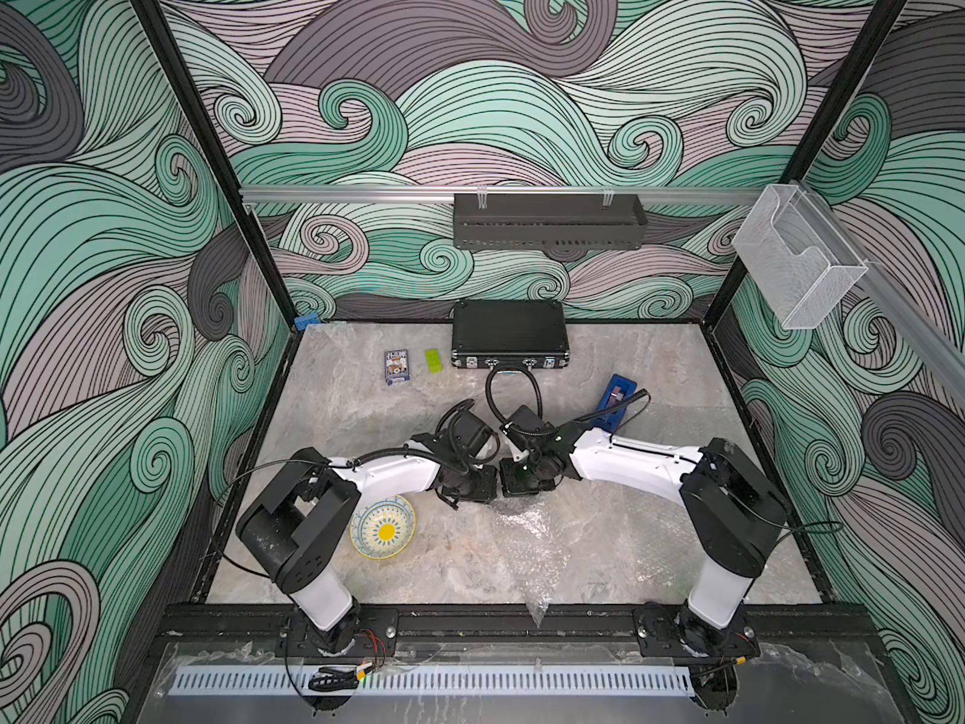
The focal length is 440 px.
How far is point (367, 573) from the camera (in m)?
0.815
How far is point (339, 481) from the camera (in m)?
0.495
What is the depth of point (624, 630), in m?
0.761
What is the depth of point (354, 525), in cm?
82.4
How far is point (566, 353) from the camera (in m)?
1.091
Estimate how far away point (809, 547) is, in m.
0.890
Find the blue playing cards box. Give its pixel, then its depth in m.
(394, 361), 1.125 m
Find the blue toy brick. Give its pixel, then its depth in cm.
(302, 323), 124.6 cm
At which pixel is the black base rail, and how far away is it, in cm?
(814, 628), 76.3 cm
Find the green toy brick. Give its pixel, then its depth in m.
(432, 356), 1.140 m
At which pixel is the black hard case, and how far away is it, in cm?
(495, 334), 114.6 cm
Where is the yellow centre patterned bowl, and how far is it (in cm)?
(384, 533), 85.5 cm
